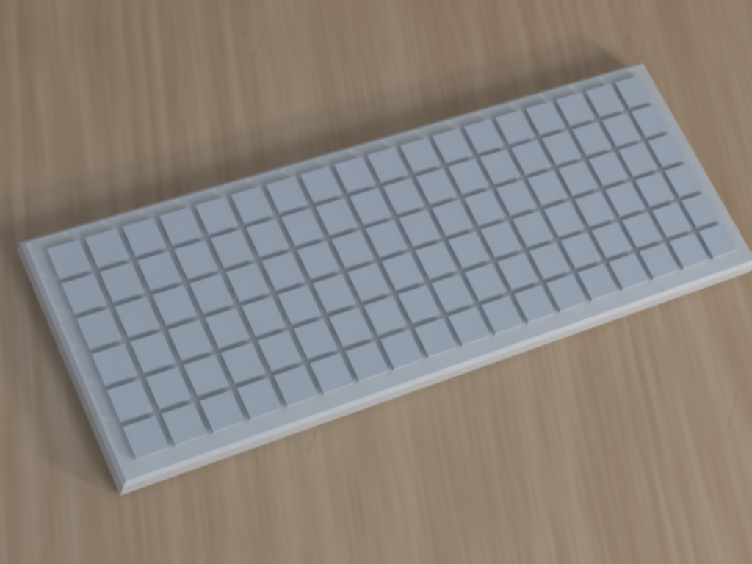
Along the camera's viewing axis, the keyboard seen at 376,270 is 884 mm out.
The scene depth at the surface at 534,168 is 934 mm.
In this image, the depth of the surface at 0,172 is roughly 876 mm.
